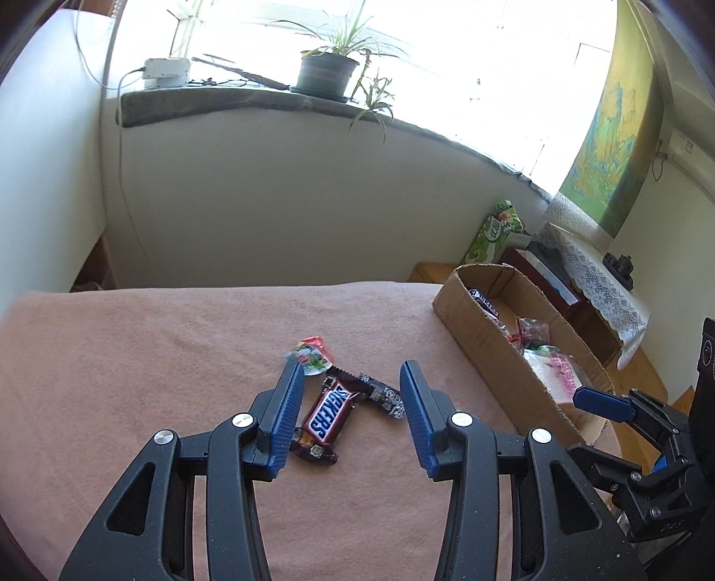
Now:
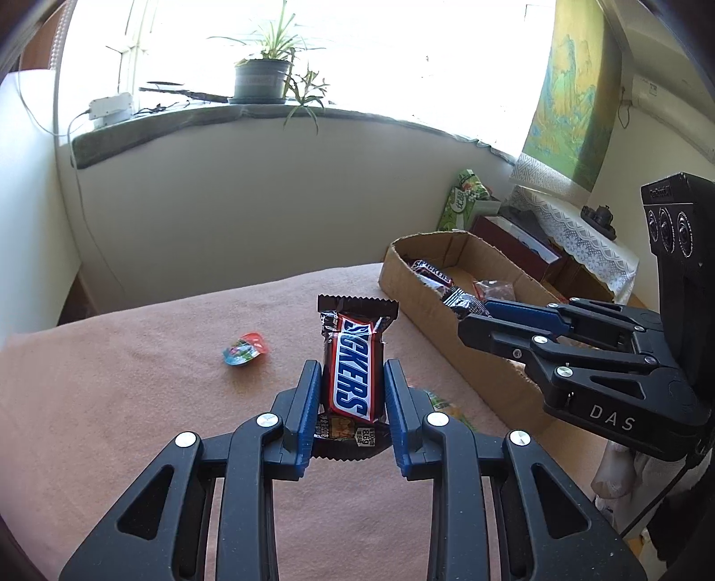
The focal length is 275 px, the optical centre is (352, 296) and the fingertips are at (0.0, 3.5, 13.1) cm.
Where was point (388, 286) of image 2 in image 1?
[443, 310]
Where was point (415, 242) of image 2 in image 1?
[472, 271]
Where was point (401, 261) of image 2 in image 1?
[465, 289]
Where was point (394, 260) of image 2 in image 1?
[457, 287]
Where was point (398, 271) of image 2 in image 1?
[459, 299]
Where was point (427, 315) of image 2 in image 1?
[481, 345]
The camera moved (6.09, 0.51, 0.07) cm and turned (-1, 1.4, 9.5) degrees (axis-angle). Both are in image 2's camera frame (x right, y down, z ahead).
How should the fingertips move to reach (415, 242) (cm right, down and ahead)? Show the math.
In image 1: (472, 271)
Lens distortion: too large to triangulate
Depth ≈ 33.8 cm
Right of the camera ≈ 8.0 cm
Down from the camera ≈ -6.9 cm
From the fingertips = (right, down, depth) - fingertips = (8.0, -6.9, 33.8) - (0.0, 3.5, 13.1) = (8.0, -10.4, 20.7) cm
Between the fingers? no
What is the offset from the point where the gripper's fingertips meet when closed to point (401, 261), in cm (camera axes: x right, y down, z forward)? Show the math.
In image 1: (465, 289)
Lens distortion: too large to triangulate
Depth ≈ 28.1 cm
Right of the camera ≈ 5.1 cm
Down from the camera ≈ -3.7 cm
From the fingertips = (right, down, depth) - fingertips = (5.1, -3.7, 28.1) - (0.0, 3.5, 13.1) = (5.1, -7.2, 15.0) cm
Between the fingers? no
